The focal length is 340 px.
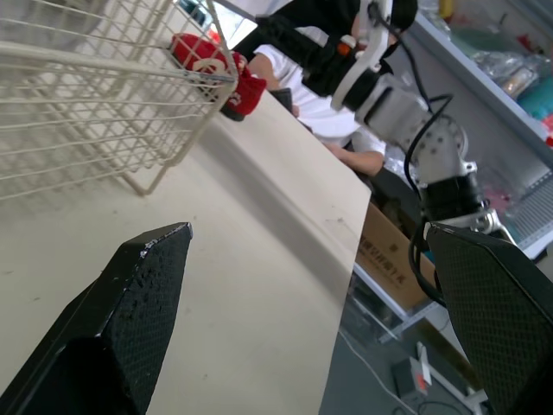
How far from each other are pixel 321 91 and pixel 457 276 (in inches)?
11.71

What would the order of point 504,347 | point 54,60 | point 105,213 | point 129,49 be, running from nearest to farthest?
point 504,347, point 54,60, point 105,213, point 129,49

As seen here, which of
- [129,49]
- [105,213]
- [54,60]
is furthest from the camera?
[129,49]

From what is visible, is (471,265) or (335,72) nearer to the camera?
(471,265)

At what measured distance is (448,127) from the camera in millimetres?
332

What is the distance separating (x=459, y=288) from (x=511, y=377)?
0.023 m

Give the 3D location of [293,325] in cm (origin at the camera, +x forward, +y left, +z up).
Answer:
(24.7, -1.0, -8.5)

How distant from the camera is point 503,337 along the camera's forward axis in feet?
0.221

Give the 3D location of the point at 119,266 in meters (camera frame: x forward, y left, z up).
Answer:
(0.068, 0.032, -0.012)

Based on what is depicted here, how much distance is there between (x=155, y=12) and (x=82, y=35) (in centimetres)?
5.6

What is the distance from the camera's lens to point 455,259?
8.7 cm

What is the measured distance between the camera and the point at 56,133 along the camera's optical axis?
20.4 centimetres

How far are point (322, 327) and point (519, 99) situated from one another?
1.501 m

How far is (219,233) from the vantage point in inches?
10.26

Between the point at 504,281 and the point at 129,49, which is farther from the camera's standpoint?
the point at 129,49

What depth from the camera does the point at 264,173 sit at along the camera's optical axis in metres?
0.393

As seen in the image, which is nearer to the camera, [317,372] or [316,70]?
[317,372]

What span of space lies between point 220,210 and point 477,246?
0.227 m

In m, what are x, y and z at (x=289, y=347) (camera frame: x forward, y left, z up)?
(0.227, -0.007, -0.093)

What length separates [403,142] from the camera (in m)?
0.347

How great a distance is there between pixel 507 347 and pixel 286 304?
0.202 meters

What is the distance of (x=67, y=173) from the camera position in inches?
7.62

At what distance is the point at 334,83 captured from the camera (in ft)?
1.103
